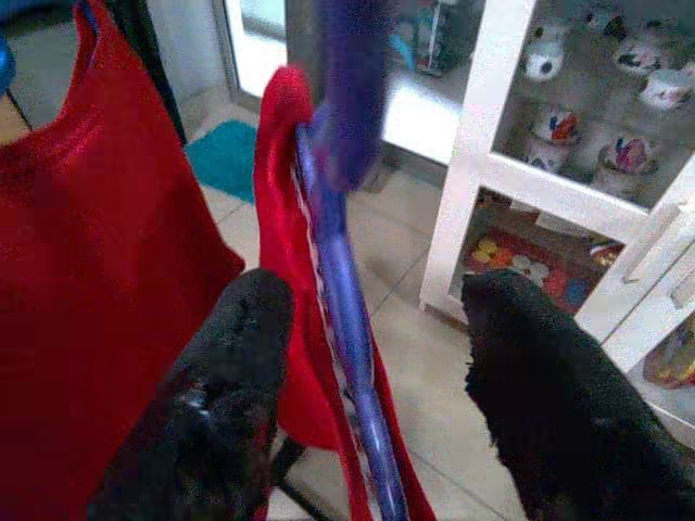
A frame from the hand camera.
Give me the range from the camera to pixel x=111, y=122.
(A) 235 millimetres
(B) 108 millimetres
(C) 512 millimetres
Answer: (A) 235 millimetres
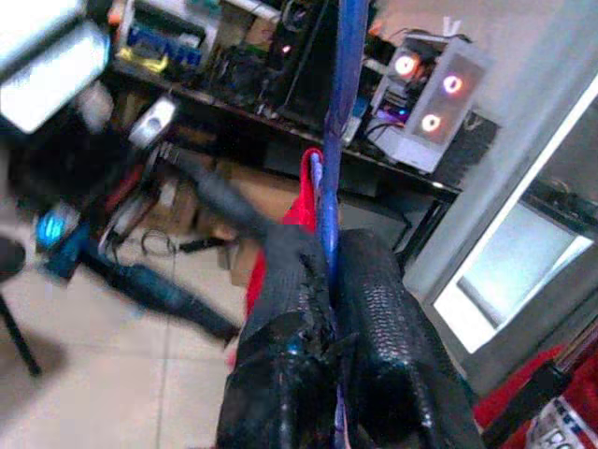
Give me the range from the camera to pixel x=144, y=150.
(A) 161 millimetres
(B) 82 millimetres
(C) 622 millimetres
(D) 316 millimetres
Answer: (A) 161 millimetres
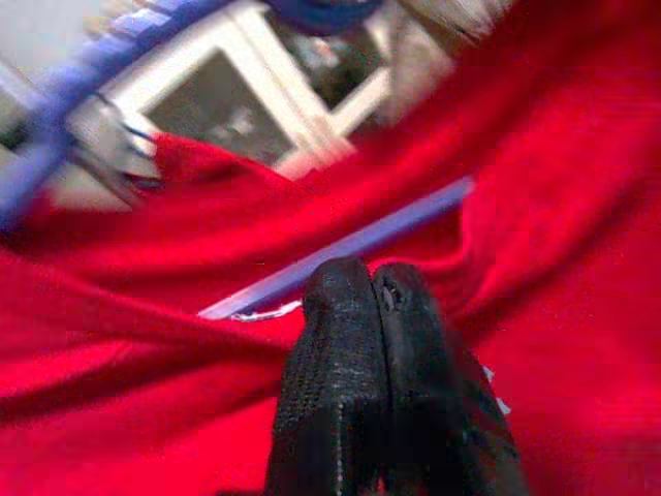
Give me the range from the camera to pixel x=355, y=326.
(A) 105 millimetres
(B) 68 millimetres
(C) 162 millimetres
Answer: (B) 68 millimetres
